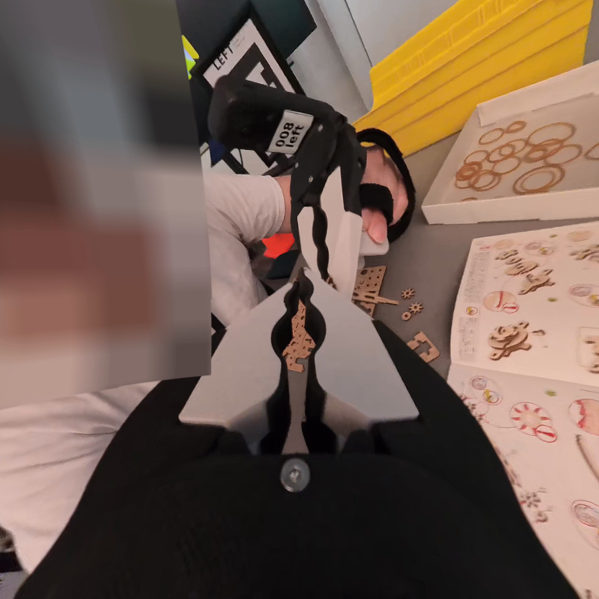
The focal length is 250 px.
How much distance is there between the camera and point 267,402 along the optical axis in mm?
69

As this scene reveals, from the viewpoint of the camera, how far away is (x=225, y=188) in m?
0.41

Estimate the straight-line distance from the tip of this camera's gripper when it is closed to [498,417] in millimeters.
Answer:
187

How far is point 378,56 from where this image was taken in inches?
85.03

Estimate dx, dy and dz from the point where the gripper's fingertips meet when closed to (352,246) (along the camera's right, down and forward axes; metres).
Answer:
(0.038, -0.023, 0.021)

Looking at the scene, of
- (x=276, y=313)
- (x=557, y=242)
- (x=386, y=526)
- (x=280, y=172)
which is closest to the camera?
(x=386, y=526)

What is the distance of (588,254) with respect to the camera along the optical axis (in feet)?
0.67

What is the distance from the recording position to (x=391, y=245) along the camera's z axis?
36.0 centimetres

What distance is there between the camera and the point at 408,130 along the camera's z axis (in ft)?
1.35

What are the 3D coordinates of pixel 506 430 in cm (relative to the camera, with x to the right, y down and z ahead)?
(15.2, 9.6, 18.4)

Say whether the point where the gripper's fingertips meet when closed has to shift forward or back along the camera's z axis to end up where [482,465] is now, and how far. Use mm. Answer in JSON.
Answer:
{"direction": "back", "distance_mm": 98}

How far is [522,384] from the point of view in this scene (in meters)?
0.19

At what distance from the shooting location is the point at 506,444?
0.18 meters

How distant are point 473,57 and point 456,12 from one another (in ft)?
0.65

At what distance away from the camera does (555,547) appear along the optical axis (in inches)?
5.74

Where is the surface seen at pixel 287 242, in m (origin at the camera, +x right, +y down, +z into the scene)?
(-0.099, -0.469, 2.082)

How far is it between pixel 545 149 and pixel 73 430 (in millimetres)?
585

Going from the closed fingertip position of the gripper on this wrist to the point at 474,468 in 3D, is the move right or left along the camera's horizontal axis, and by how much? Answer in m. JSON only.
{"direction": "right", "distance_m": 0.040}

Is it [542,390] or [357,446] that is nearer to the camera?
[357,446]

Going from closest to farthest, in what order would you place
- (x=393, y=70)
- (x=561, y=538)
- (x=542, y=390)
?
1. (x=561, y=538)
2. (x=542, y=390)
3. (x=393, y=70)

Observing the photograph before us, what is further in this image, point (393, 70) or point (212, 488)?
point (393, 70)

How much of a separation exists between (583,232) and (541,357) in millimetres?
124

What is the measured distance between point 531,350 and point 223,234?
399mm

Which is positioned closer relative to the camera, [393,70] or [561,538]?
[561,538]

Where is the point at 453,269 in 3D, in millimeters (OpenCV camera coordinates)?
(171, -34, 280)

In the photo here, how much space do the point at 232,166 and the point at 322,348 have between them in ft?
6.85

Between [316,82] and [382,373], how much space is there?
119.11 inches
